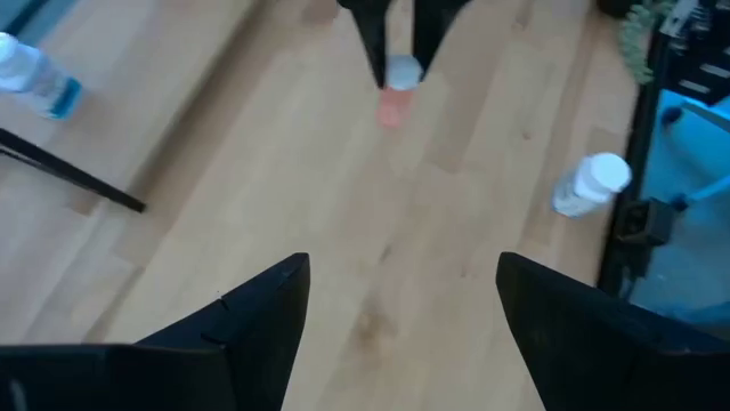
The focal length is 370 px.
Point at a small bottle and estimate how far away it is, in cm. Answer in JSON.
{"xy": [34, 79], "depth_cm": 36.2}
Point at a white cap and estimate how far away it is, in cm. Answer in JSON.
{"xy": [404, 66], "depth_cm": 26.0}
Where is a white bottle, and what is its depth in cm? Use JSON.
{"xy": [586, 188], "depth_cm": 38.9}
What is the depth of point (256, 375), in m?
0.071
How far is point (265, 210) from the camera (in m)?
0.437
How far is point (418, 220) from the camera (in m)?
0.439
